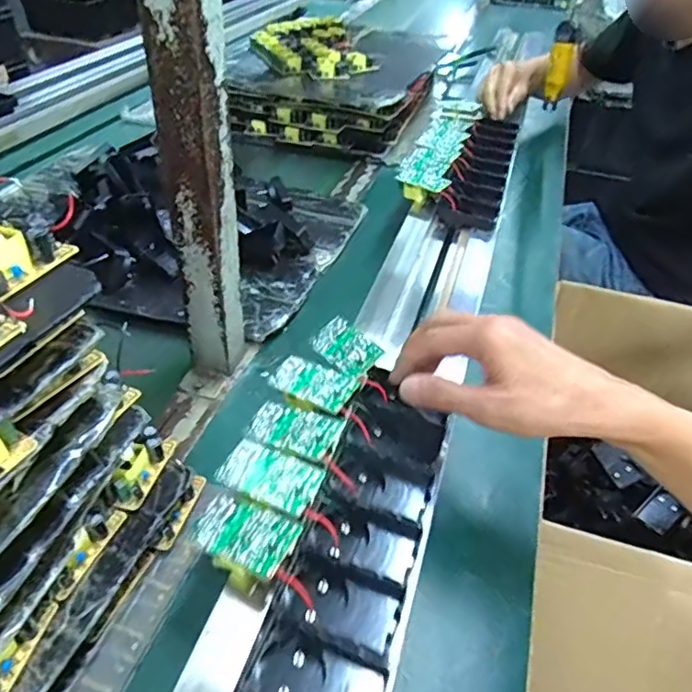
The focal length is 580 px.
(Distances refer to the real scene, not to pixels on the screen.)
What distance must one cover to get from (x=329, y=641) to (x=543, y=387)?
199 millimetres

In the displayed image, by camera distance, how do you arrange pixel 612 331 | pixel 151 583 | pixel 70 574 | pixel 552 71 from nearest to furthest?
1. pixel 70 574
2. pixel 151 583
3. pixel 612 331
4. pixel 552 71

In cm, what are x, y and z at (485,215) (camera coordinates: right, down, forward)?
(16.8, -15.8, 70.1)

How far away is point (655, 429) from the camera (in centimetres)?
35.6

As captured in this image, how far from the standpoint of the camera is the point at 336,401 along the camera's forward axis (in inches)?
16.81

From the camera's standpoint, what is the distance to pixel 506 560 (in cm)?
44.7

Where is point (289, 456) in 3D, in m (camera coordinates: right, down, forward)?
(-0.038, 0.074, 0.386)

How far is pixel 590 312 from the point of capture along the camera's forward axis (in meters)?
0.779

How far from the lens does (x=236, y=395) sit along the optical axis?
21.37 inches

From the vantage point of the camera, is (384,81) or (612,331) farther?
(384,81)

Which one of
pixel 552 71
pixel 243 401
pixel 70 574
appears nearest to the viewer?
pixel 70 574

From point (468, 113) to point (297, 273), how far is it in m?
0.436

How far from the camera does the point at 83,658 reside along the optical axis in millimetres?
354

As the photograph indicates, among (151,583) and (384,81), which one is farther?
(384,81)

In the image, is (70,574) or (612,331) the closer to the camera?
(70,574)

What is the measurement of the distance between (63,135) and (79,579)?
0.756 metres

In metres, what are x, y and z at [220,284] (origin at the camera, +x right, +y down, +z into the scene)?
(-0.106, -0.053, 0.491)

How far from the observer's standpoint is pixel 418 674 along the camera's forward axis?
37.4cm

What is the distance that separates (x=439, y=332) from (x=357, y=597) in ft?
0.605

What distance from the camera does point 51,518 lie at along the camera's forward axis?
0.331 m

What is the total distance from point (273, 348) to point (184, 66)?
0.288 metres

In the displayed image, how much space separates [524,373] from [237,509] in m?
0.201

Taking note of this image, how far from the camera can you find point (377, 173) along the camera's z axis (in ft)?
3.044
